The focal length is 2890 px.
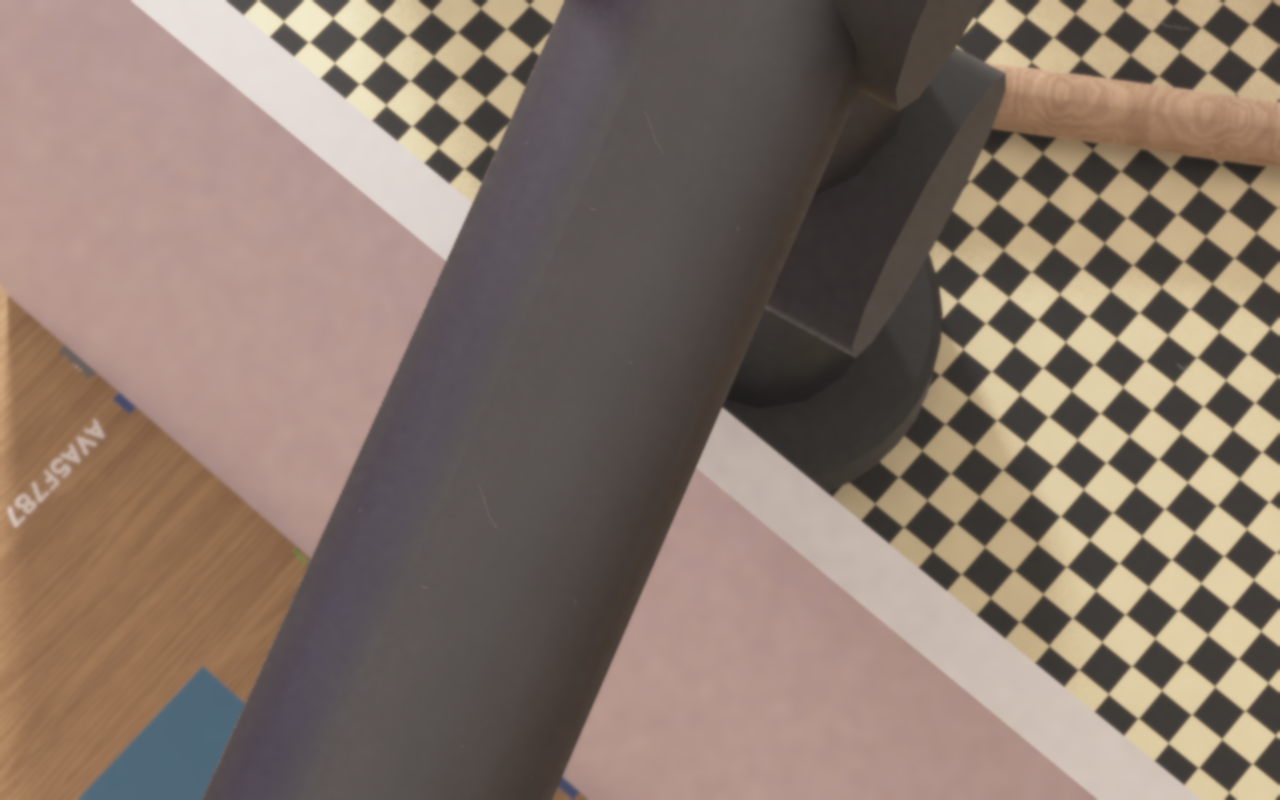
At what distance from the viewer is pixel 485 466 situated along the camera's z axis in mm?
669

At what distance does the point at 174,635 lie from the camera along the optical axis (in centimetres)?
171.1

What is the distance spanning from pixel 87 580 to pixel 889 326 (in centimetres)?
79.0

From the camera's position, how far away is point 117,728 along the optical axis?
5.555 feet

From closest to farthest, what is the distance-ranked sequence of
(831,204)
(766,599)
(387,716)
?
1. (387,716)
2. (831,204)
3. (766,599)

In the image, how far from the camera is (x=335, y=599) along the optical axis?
2.205 feet

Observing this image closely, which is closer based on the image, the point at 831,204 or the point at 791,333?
the point at 831,204

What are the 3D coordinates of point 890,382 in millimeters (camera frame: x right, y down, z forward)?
(92, -6, 1060)

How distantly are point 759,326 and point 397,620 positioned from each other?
13.21 inches

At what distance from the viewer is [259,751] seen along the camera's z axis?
668mm

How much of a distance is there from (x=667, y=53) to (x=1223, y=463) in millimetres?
464

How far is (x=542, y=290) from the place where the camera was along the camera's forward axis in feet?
2.22

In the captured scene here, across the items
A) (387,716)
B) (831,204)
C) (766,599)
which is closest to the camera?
(387,716)

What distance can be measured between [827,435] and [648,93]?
38.4 centimetres

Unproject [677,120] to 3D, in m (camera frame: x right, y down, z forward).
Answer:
(0.009, -0.066, 0.684)

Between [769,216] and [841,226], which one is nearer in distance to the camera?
[769,216]

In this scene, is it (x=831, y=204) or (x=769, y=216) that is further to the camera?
(x=831, y=204)

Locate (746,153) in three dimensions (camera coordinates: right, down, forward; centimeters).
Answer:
(2.5, -5.9, 68.8)

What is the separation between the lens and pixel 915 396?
106.1 centimetres

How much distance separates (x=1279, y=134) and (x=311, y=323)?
0.38 m

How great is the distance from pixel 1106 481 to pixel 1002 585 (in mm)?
57

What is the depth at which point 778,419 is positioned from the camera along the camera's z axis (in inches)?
41.58

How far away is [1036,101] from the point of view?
110.6 centimetres
